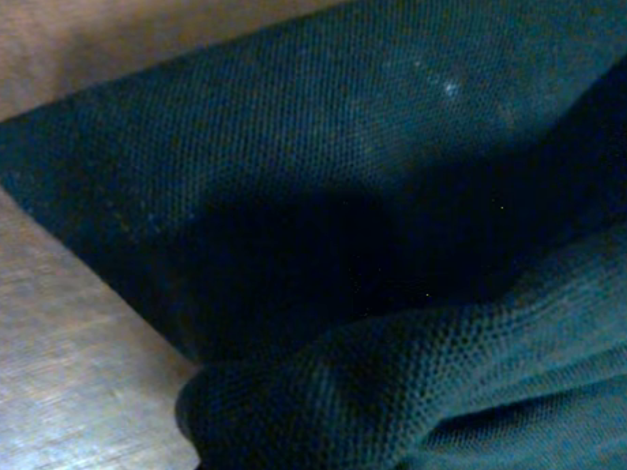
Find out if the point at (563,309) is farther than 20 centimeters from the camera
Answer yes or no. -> no
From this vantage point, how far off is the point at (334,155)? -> Somewhere near 8.4 centimeters.
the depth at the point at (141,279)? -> I'd estimate 8.6 centimeters.
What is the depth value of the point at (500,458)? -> Roughly 9.9 centimeters.
